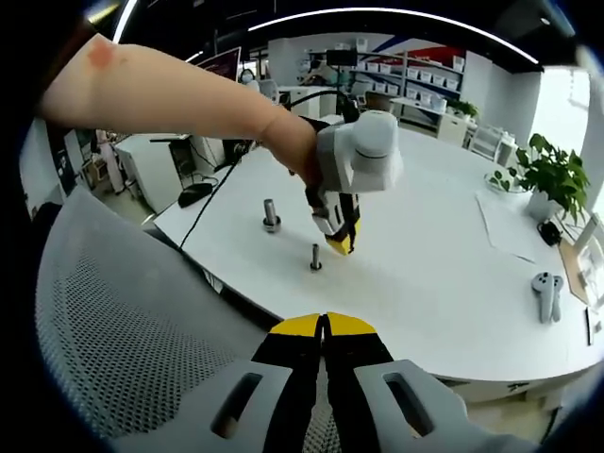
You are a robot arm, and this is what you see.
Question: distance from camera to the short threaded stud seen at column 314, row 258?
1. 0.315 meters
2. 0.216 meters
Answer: 1

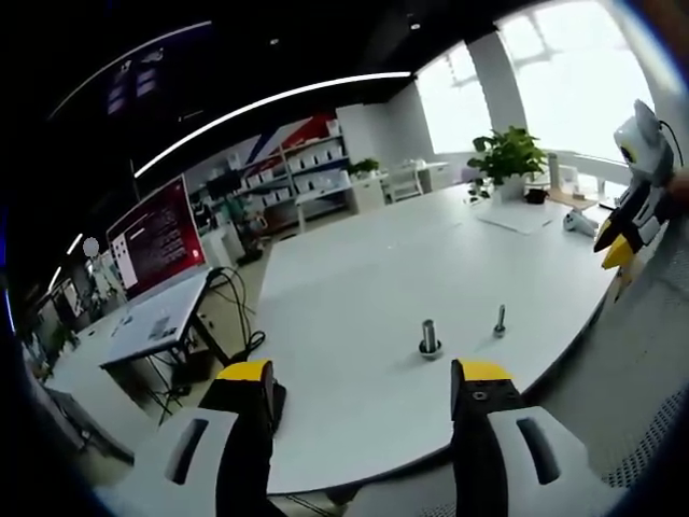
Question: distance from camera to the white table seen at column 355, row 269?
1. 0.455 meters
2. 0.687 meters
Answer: 2

